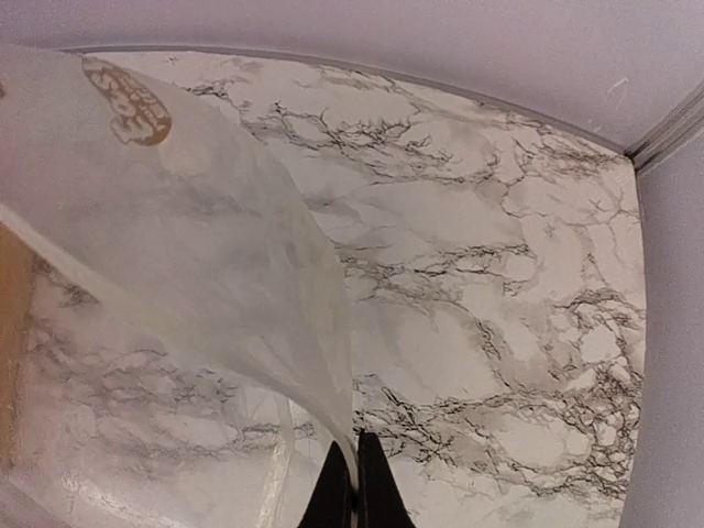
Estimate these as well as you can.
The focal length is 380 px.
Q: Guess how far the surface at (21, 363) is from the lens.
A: About 28.4 centimetres.
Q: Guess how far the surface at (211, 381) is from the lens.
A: About 29.9 centimetres.
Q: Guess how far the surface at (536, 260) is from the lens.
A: About 35.1 centimetres.
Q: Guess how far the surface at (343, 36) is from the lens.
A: About 39.2 centimetres.
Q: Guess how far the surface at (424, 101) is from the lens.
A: About 40.1 centimetres.
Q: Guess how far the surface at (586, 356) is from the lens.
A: About 32.4 centimetres.
